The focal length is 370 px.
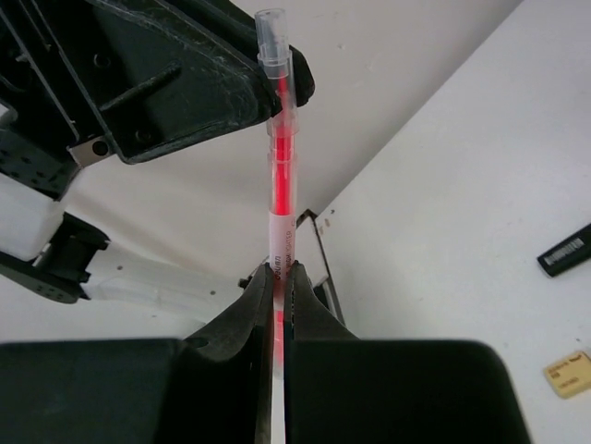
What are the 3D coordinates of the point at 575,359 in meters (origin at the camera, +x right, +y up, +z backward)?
(0.212, -0.102, -0.274)

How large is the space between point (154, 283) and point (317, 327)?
41.2 cm

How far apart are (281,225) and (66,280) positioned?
413mm

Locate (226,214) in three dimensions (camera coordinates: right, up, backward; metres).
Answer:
(-0.148, 0.022, -0.769)

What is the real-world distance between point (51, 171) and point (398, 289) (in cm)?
39.2

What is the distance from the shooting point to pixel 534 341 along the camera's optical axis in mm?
312

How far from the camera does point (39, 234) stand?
36.1cm

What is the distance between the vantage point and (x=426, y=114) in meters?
0.62

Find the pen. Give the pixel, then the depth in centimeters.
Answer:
(280,176), 12.1 centimeters

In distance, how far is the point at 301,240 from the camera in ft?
2.44

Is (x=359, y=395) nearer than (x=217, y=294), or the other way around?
(x=359, y=395)

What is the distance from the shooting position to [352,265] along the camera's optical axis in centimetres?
57.4

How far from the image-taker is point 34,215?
1.084 ft

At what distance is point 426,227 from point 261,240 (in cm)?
41.4

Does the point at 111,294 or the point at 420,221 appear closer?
the point at 111,294

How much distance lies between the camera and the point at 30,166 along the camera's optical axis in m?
0.26

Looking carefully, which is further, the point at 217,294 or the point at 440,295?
the point at 217,294

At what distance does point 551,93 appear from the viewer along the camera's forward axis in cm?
43.0
